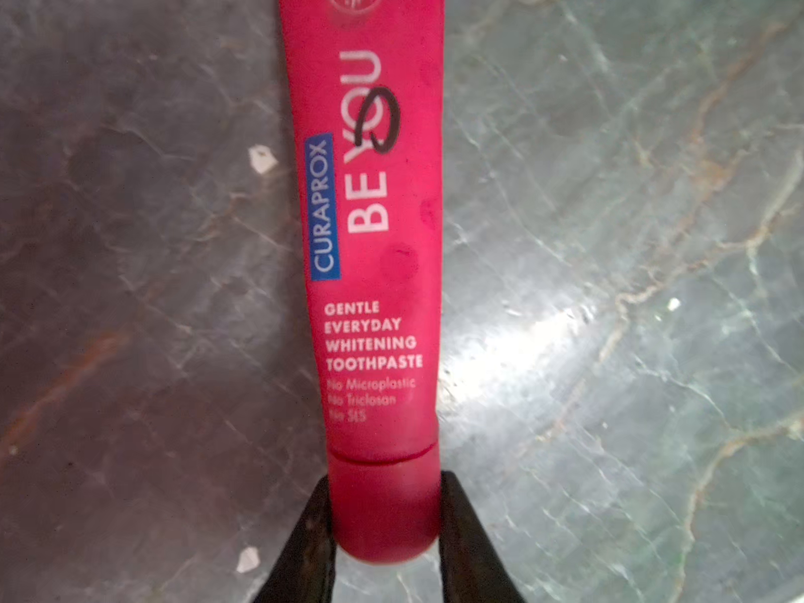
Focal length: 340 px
planar end effector move to the red Curaprox toothpaste tube (centimeters)	left by 0.3 / up by 6.0
the red Curaprox toothpaste tube z-depth (centimeters)	7.9
